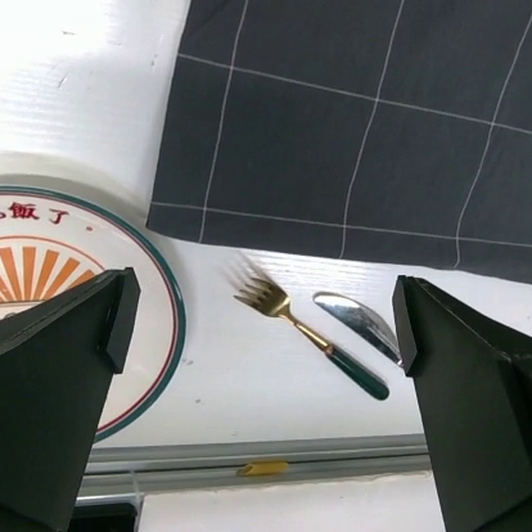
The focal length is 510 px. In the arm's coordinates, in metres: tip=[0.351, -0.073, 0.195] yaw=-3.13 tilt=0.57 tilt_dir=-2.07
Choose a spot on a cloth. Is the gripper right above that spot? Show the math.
Cloth: pixel (441, 91)
Spot straight below the gripper: (187, 150)
Offset right in the image ≈ 0.170 m
Offset up in the image ≈ 0.029 m
Image right, in the arm's axes = (cos(yaw), sin(yaw)) = (cos(-3.13), sin(-3.13)) = (-1.000, -0.012)
Image up, in the arm's axes = (-sin(yaw), cos(yaw)) = (0.012, -1.000)
Move = offset right · image right + offset up · image up = 0.170 · (-1.000, -0.012) + 0.029 · (0.012, -1.000) = (-0.170, -0.031) m
New position = tip + move = (0.351, -0.073) + (-0.170, -0.031) = (0.181, -0.104) m
Distance to move = √((-0.170)² + (-0.031)²) = 0.173 m
Lined up (within 0.02 m)? 0.173 ≥ 0.02, so no
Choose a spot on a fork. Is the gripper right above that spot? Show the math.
Fork: pixel (261, 294)
Spot straight below the gripper: (187, 150)
Offset right in the image ≈ 0.047 m
Offset up in the image ≈ -0.113 m
Image right, in the arm's axes = (cos(yaw), sin(yaw)) = (cos(-3.13), sin(-3.13)) = (-1.000, -0.012)
Image up, in the arm's axes = (-sin(yaw), cos(yaw)) = (0.012, -1.000)
Move = offset right · image right + offset up · image up = 0.047 · (-1.000, -0.012) + (-0.113) · (0.012, -1.000) = (-0.048, 0.112) m
New position = tip + move = (0.351, -0.073) + (-0.048, 0.112) = (0.303, 0.039) m
Distance to move = √((-0.048)² + 0.112²) = 0.122 m
Lined up (within 0.02 m)? 0.122 ≥ 0.02, so no
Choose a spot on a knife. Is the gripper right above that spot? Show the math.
Knife: pixel (361, 319)
Spot straight below the gripper: (187, 150)
Offset right in the image ≈ 0.129 m
Offset up in the image ≈ -0.149 m
Image right, in the arm's axes = (cos(yaw), sin(yaw)) = (cos(-3.13), sin(-3.13)) = (-1.000, -0.012)
Image up, in the arm's axes = (-sin(yaw), cos(yaw)) = (0.012, -1.000)
Move = offset right · image right + offset up · image up = 0.129 · (-1.000, -0.012) + (-0.149) · (0.012, -1.000) = (-0.131, 0.147) m
New position = tip + move = (0.351, -0.073) + (-0.131, 0.147) = (0.220, 0.074) m
Distance to move = √((-0.131)² + 0.147²) = 0.197 m
Lined up (within 0.02 m)? 0.197 ≥ 0.02, so no
